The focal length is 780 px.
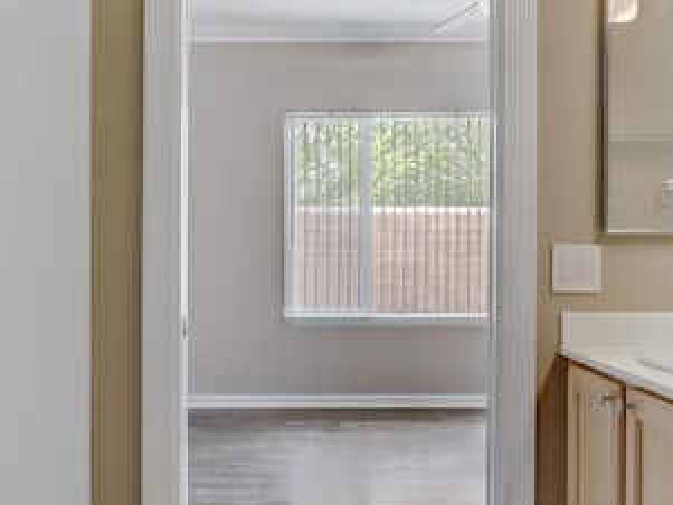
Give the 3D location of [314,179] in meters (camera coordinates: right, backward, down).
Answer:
(-0.16, -5.53, -0.51)

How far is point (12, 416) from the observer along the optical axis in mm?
1965

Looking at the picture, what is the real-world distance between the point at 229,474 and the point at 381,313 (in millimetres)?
1990

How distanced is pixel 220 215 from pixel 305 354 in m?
1.15

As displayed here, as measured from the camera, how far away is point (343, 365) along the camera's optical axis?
557 cm

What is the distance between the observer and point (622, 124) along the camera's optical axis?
2.01m

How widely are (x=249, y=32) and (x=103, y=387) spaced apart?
12.6 feet

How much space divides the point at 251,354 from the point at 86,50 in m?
3.76

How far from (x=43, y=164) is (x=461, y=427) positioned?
366 centimetres

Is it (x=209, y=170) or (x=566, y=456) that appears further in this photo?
(x=209, y=170)

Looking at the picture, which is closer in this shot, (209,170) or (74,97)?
(74,97)

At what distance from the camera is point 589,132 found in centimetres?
203

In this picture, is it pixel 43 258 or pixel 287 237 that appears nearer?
pixel 43 258

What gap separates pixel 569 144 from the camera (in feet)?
6.66

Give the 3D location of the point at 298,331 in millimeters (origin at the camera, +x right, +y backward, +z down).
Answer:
(-274, -5536, 564)

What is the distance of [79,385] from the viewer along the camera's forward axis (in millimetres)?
1964

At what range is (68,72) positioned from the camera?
1.95m

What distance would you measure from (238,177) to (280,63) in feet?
2.78

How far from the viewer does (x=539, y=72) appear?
2.02 meters

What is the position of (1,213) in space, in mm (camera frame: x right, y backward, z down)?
(-846, -1955, -98)

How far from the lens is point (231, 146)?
17.9 ft
